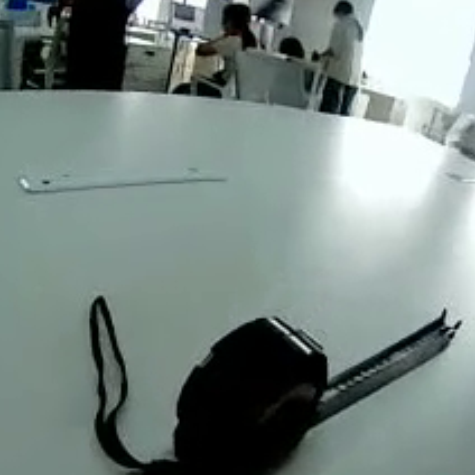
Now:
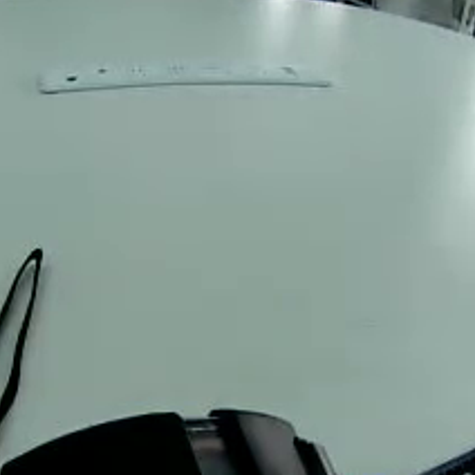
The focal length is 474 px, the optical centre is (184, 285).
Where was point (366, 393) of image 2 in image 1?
hidden
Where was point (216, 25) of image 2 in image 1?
[128, 130]
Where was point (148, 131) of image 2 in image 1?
[126, 221]
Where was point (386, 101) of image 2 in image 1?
[270, 187]
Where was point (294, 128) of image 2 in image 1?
[217, 214]
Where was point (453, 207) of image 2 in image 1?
[330, 255]
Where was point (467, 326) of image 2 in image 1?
[352, 318]
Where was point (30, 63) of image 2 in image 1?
[5, 167]
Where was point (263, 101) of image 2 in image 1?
[189, 196]
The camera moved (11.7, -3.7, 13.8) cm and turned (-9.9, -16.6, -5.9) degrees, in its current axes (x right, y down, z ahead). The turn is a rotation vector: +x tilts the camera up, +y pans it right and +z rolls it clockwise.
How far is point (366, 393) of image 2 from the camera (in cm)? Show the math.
Match in image 1: hidden, so can't triangulate
Depth by eye ≈ 18.4 cm
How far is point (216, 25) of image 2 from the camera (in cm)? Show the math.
Match in image 1: (128, 130)
Lens distortion: too large to triangulate
Depth by eye ≈ 60.1 cm
